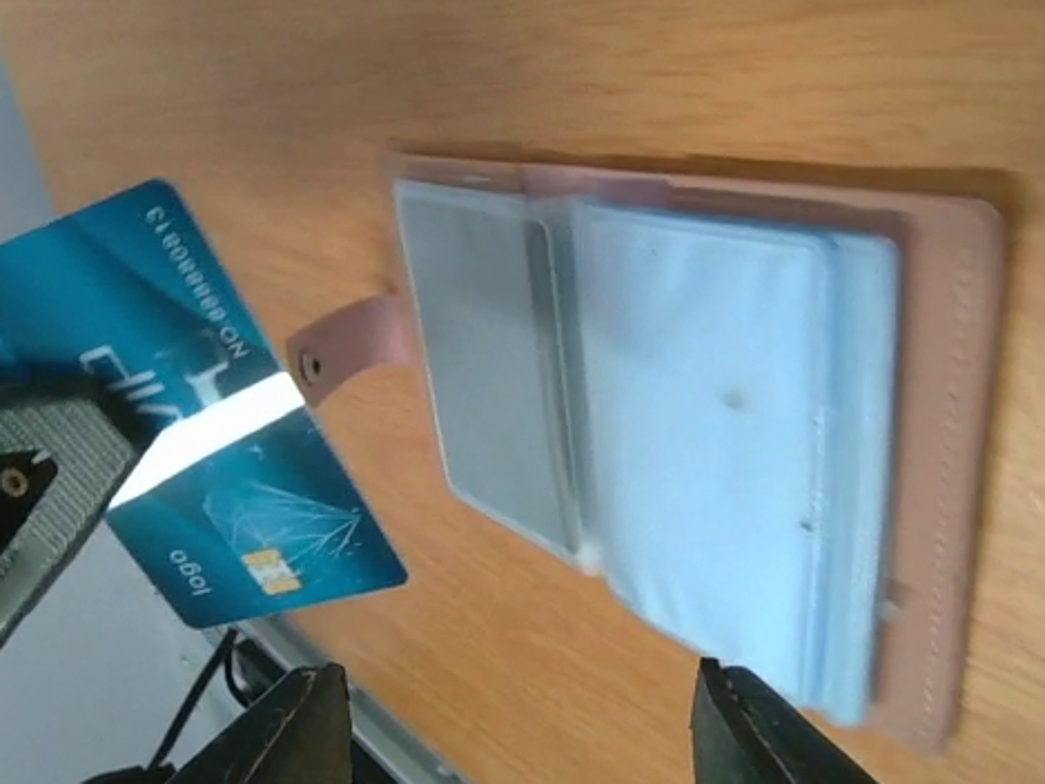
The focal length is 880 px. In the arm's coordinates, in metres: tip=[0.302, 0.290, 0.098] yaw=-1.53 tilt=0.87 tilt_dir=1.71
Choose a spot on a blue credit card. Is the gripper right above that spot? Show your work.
Blue credit card: pixel (241, 517)
Spot straight below the gripper: (926, 434)
Offset right in the image ≈ -0.081 m
Offset up in the image ≈ -0.022 m
Image right, in the arm's axes = (cos(yaw), sin(yaw)) = (cos(-1.53), sin(-1.53)) = (0.041, -0.999)
Image up, in the arm's axes = (-sin(yaw), cos(yaw)) = (0.999, 0.041)
Move = offset right × image right + offset up × image up = -0.081 × (0.041, -0.999) + (-0.022) × (0.999, 0.041) = (-0.025, 0.080) m
Target = tip + move = (0.302, 0.290) + (-0.025, 0.080) = (0.277, 0.370) m
Length of the move = √((-0.025)² + 0.080²) = 0.084 m
Lined up (within 0.02 m)? 0.084 ≥ 0.02, so no
